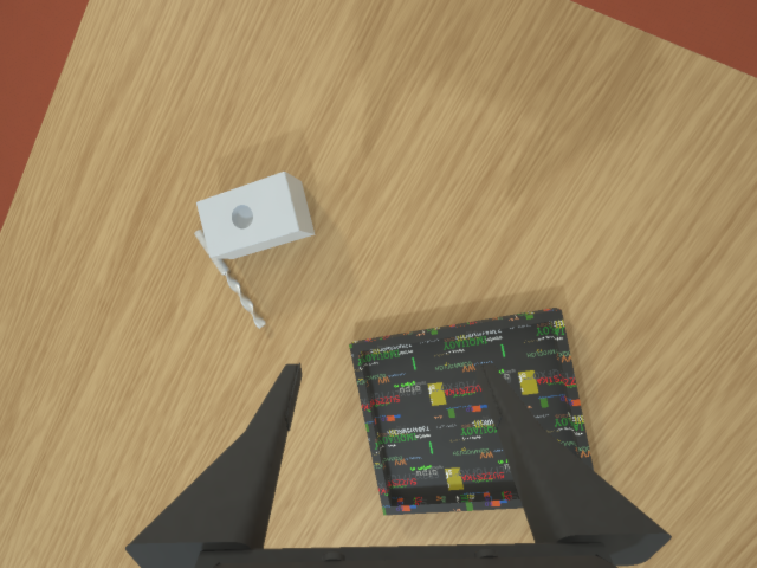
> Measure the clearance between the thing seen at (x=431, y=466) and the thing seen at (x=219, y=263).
2.4 inches
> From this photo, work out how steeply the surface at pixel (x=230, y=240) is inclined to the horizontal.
0 degrees
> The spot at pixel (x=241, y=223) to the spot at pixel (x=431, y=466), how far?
7.7 inches
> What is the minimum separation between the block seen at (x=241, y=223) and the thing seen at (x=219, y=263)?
0.2 inches
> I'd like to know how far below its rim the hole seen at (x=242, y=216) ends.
0.2 inches
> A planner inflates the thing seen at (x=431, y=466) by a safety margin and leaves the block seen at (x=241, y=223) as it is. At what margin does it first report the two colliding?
3.0 inches
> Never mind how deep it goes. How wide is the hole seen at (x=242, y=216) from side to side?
0.6 inches
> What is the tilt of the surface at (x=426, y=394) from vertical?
90 degrees
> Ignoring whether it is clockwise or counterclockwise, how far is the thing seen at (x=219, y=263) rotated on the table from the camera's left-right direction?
53 degrees
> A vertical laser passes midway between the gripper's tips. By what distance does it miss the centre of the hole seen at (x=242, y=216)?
5.0 inches
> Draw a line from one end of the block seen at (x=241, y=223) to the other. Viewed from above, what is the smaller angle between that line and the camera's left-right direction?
15 degrees
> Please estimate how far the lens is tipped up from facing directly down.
12 degrees
